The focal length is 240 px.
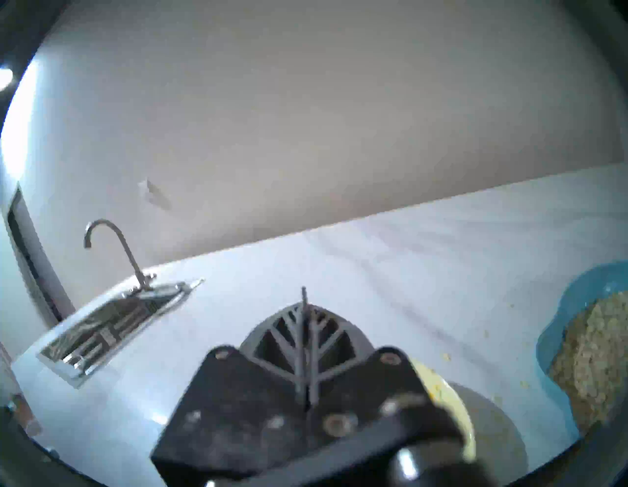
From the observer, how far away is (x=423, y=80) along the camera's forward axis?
695mm

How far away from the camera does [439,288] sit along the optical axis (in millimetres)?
335

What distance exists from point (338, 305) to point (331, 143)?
659 millimetres

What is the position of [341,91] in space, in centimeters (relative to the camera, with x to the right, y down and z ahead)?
(10.6, -50.9, 77.4)

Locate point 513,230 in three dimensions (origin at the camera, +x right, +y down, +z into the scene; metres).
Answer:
(0.381, -0.020, 0.399)

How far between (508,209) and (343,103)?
607 millimetres

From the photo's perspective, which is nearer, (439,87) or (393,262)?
(393,262)

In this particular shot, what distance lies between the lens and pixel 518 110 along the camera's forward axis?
2.096ft

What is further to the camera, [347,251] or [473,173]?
[473,173]

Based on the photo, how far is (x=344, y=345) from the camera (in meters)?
0.09

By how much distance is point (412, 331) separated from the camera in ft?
0.91

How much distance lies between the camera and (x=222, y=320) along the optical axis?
17.72 inches

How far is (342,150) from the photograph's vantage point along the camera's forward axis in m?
0.85

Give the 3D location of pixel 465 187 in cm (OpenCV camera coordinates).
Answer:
(54.6, -18.7, 78.8)

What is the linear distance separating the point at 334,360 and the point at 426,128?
2.869 feet

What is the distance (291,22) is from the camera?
0.71 meters

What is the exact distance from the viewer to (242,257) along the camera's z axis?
82.0 cm

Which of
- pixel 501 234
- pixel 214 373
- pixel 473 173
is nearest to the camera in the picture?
pixel 214 373

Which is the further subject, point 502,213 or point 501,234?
point 502,213

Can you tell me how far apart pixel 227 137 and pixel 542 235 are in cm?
103.6

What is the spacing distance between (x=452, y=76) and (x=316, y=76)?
449 millimetres

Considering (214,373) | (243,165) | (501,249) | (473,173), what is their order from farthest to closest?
1. (243,165)
2. (473,173)
3. (501,249)
4. (214,373)

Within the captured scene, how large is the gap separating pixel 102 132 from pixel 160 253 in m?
0.74
